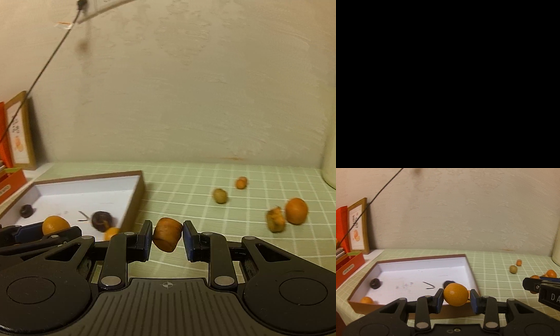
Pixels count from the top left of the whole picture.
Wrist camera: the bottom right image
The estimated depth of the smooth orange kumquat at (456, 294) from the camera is 13.7 centimetres.
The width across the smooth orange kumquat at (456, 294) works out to 3.2 centimetres.
